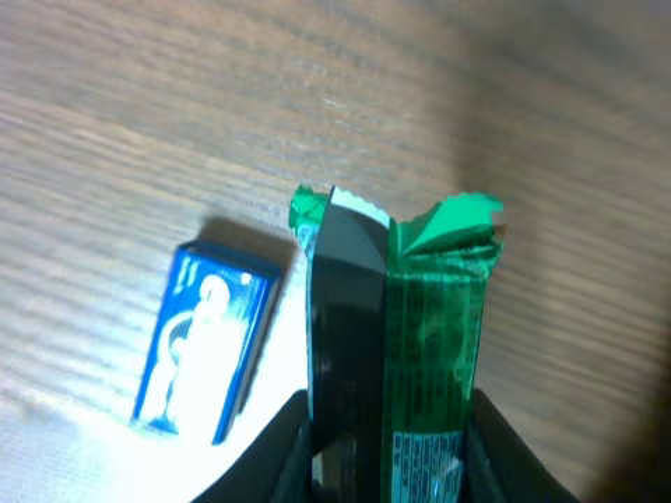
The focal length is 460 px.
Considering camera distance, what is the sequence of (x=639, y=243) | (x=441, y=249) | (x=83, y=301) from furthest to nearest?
(x=83, y=301)
(x=639, y=243)
(x=441, y=249)

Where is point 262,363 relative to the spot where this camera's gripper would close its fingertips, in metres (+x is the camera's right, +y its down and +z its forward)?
(-0.041, 0.016, 0.112)

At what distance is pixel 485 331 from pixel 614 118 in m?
0.100

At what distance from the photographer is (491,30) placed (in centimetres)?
16.7

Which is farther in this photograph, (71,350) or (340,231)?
(71,350)

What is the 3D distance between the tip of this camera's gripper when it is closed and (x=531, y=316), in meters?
0.117

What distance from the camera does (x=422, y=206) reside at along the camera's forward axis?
0.183 meters

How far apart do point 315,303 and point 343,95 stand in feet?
0.407

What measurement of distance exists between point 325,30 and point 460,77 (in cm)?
5.6

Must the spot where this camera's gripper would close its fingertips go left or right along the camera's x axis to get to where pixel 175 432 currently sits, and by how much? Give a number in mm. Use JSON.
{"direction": "left", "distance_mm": 74}

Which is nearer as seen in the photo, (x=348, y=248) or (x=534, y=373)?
(x=348, y=248)

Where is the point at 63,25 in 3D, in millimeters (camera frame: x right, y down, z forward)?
(-107, -89, 191)

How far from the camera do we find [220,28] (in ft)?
0.597

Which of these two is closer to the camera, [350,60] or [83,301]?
[350,60]

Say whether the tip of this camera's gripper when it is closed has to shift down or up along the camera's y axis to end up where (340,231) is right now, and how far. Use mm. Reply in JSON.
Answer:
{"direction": "up", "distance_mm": 37}

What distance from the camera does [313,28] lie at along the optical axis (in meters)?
0.177

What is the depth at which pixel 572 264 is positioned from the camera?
17.9 centimetres

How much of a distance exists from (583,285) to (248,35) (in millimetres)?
169

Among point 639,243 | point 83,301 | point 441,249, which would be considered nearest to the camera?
point 441,249

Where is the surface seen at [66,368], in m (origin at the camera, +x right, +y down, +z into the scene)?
(-0.122, 0.053, 0.220)

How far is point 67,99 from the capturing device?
0.196m

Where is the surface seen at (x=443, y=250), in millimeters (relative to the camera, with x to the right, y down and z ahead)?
(19, 0, 78)

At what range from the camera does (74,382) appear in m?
0.221

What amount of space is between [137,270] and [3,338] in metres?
0.074

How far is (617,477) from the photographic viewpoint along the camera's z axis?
0.193 m

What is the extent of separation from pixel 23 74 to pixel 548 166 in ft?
0.707

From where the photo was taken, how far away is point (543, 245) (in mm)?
179
